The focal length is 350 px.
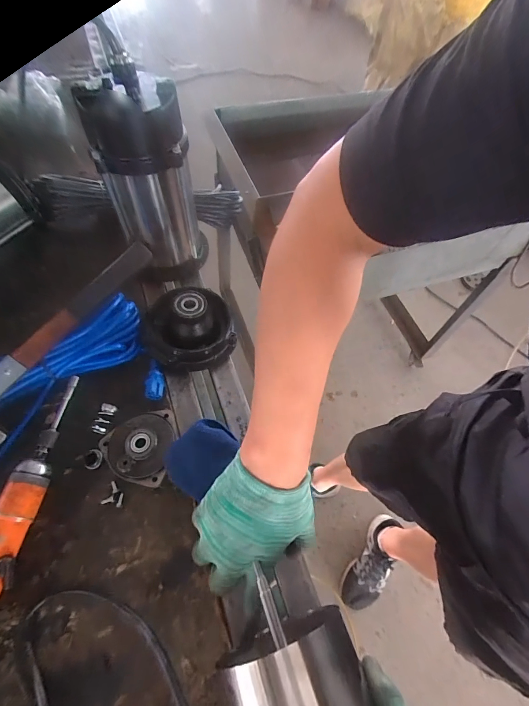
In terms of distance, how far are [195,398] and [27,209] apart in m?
0.42

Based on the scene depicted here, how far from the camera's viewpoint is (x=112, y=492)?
0.42 metres

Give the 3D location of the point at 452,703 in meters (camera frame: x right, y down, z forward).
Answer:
(0.535, 0.992, 0.986)

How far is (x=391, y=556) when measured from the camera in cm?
100.3

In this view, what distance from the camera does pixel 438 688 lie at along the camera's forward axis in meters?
1.00

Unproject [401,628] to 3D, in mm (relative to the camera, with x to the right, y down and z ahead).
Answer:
(410, 820, 1037)

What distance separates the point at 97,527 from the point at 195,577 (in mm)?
130

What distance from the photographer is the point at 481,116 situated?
192mm

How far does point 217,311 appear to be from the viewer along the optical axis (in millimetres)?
542

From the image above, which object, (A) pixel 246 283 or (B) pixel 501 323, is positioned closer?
(B) pixel 501 323

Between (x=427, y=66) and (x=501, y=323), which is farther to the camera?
(x=501, y=323)

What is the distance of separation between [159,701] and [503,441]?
433 mm

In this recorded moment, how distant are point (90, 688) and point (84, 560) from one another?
0.11 meters

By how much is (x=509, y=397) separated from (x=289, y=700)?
0.35 meters

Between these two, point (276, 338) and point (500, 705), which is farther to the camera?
point (500, 705)

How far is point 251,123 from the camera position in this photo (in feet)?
3.40

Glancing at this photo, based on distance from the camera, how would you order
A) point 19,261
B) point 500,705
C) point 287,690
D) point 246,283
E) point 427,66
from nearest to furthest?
point 427,66 < point 287,690 < point 19,261 < point 500,705 < point 246,283

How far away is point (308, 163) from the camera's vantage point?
3.817 feet

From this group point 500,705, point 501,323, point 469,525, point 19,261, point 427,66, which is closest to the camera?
point 427,66

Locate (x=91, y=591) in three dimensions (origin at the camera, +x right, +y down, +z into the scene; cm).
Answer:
(-18.7, 25.6, 37.5)

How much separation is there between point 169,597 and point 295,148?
1152 mm

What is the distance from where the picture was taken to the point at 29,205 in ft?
1.87

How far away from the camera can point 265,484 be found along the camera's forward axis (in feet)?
1.08
